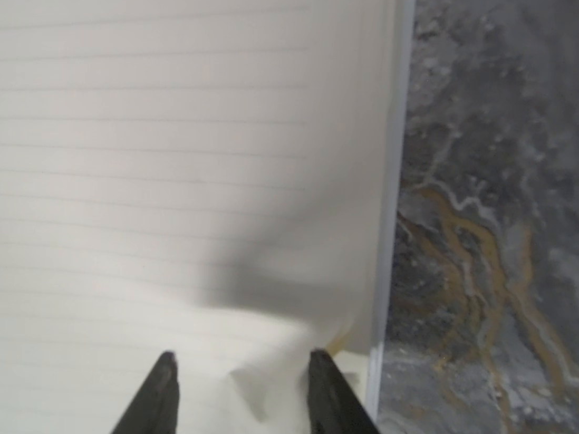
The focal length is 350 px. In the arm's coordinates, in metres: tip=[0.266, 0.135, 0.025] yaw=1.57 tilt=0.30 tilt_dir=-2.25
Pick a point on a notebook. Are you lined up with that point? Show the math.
Notebook: at (104, 53)
Going straight down, the gripper lands at: (262, 327)
Offset right in the picture ≈ -0.041 m
Offset up in the picture ≈ 0.077 m
Picture right, in the arm's axes = (cos(yaw), sin(yaw)) = (cos(1.57), sin(1.57)) = (0.001, 1.000)
Picture up, in the arm's axes = (-sin(yaw), cos(yaw)) = (-1.000, 0.001)
Move = offset right × picture right + offset up × picture up = -0.041 × (0.001, 1.000) + 0.077 × (-1.000, 0.001) = (-0.077, -0.041) m
Target = tip + move = (0.266, 0.135) + (-0.077, -0.041) = (0.189, 0.094) m
Length of the move = √((-0.077)² + (-0.041)²) = 0.087 m
Lined up (within 0.02 m)? 0.087 ≥ 0.02, so no
